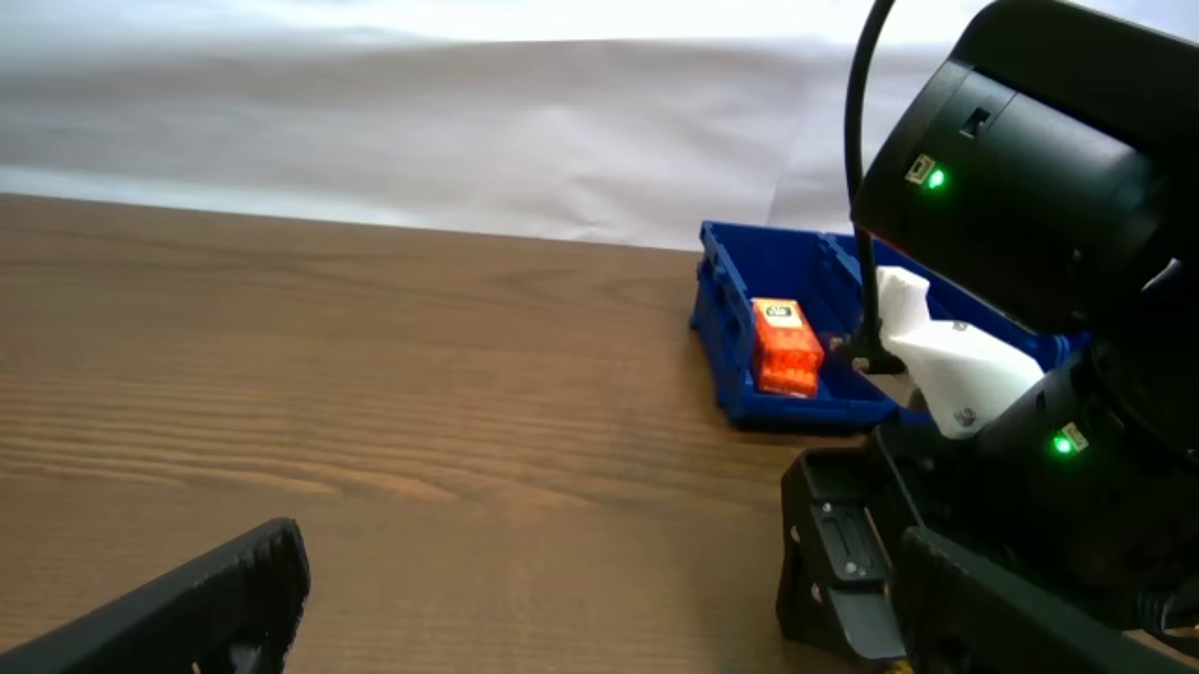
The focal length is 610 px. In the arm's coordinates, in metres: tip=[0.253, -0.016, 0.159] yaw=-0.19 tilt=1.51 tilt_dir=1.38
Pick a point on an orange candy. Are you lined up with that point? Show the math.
Orange candy: pixel (789, 354)
Going straight down, the gripper lands: below the picture
Gap right in the picture ~ 0.131 m
Gap up in the picture ~ 0.285 m
Picture right, in the arm's axes = (cos(yaw), sin(yaw)) = (cos(-0.19), sin(-0.19)) = (0.982, -0.189)
Picture up, in the arm's axes = (-sin(yaw), cos(yaw)) = (0.189, 0.982)
Move = gap right * picture right + gap up * picture up = 0.131 * (0.982, -0.189) + 0.285 * (0.189, 0.982) = (0.183, 0.255) m
New position = tip + move = (0.253, -0.016) + (0.183, 0.255) = (0.436, 0.239) m
Distance to move = sqrt(0.183**2 + 0.255**2) = 0.314 m
Lined up (within 0.02 m)? 0.314 >= 0.02, so no
